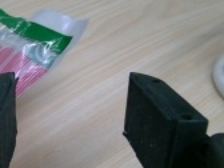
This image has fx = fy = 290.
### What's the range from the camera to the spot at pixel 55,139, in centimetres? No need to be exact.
20 cm

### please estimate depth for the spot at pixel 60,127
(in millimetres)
202 mm

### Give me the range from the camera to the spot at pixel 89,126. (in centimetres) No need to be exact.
21 cm

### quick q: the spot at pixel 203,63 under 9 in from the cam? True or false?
false

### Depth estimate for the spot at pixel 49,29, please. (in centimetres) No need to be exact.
16 cm

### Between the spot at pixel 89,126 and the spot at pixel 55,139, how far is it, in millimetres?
28 mm

